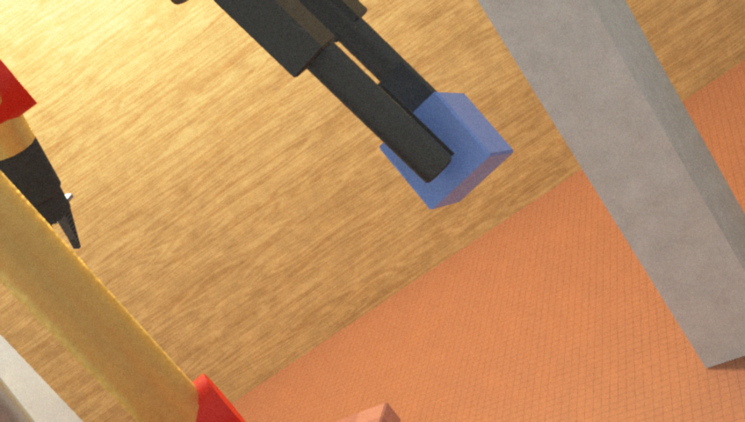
(1) From where this photo was taken, how far away is pixel x=227, y=381?
(a) 12 ft
(b) 4 ft
(c) 7 ft
(d) 2 ft
Solution: a
(2) Between the block located at x=465, y=143 and pixel x=430, y=381, how far is it?
(a) 5 ft
(b) 8 ft
Solution: b
(3) distance camera pixel x=227, y=18
(a) 19 ft
(b) 10 ft
(c) 6 ft
Solution: b
(4) How far is pixel x=642, y=326 from pixel x=227, y=18?
(a) 3 ft
(b) 6 ft
Solution: b
(5) What's the straight distance from pixel x=227, y=381 over to pixel x=166, y=411?
(a) 6 ft
(b) 4 ft
(c) 13 ft
(d) 9 ft
Solution: d
